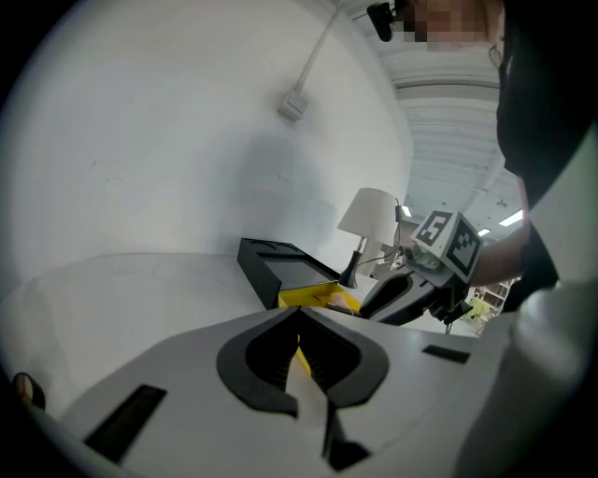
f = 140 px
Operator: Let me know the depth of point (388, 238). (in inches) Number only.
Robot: 16.1
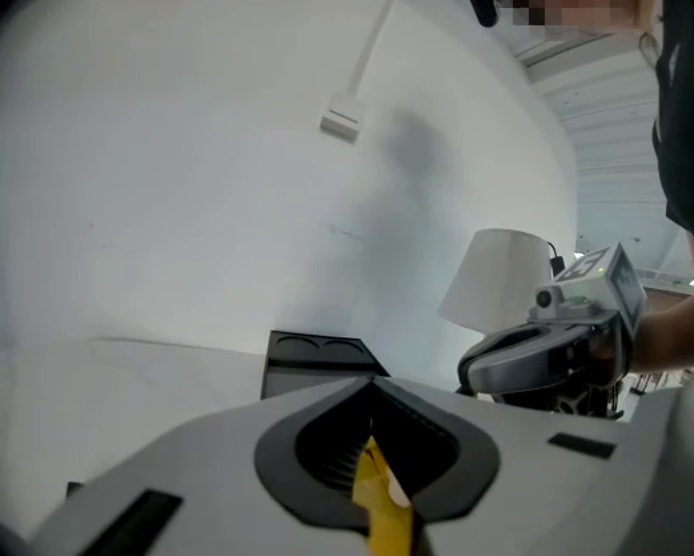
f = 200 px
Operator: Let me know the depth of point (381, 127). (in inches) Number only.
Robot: 17.6
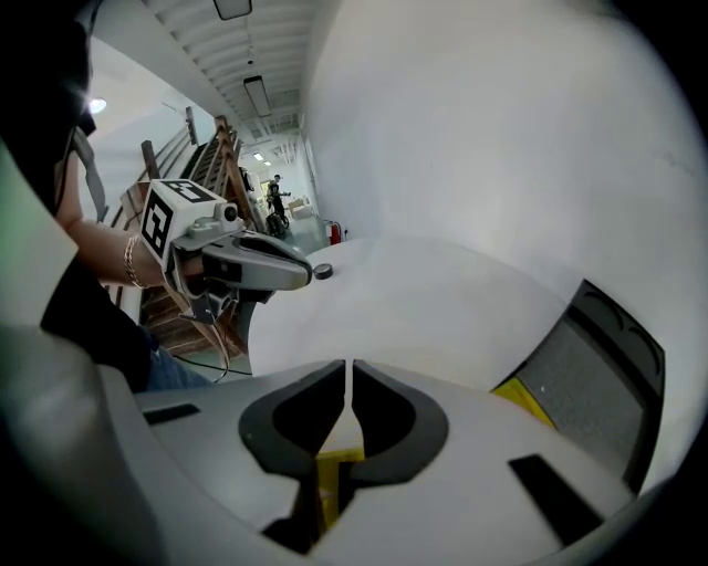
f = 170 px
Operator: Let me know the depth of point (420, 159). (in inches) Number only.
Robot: 19.0
